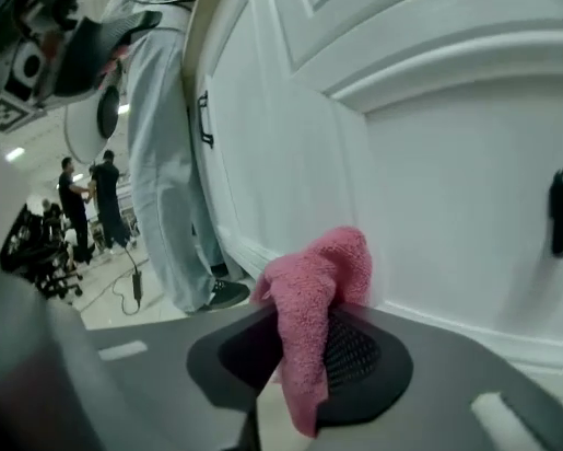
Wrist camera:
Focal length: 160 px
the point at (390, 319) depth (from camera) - 6.6 cm
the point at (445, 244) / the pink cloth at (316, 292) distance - 7.4 cm
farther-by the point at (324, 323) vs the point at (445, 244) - 2.6 cm
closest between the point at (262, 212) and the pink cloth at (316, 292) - The pink cloth at (316, 292)
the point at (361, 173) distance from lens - 9.3 cm
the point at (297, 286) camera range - 8.6 cm
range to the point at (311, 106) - 10.2 cm
